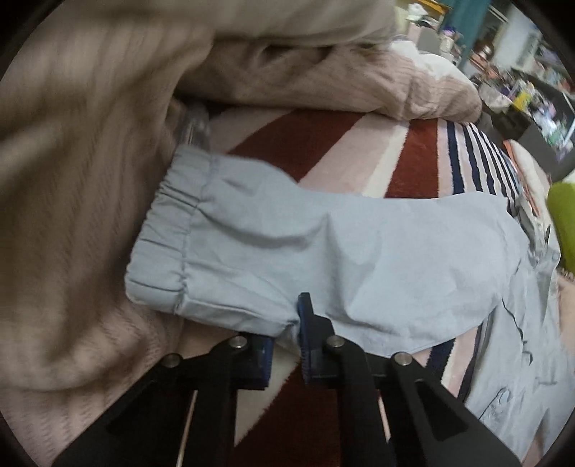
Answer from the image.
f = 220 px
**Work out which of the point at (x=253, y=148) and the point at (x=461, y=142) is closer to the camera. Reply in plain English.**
The point at (x=253, y=148) is nearer.

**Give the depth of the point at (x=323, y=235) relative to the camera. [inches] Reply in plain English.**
Approximately 5.4 inches.

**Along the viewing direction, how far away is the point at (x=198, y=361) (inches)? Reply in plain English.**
Depth: 2.6 inches.

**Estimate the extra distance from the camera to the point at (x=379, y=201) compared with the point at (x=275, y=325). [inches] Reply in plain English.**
The point at (x=379, y=201) is farther by 3.5 inches.

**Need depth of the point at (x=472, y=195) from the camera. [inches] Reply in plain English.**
7.6 inches.

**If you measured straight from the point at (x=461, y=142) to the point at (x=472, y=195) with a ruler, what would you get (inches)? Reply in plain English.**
Best guess: 14.2 inches.

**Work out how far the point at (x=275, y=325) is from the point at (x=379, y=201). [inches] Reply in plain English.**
Looks like 5.7 inches.

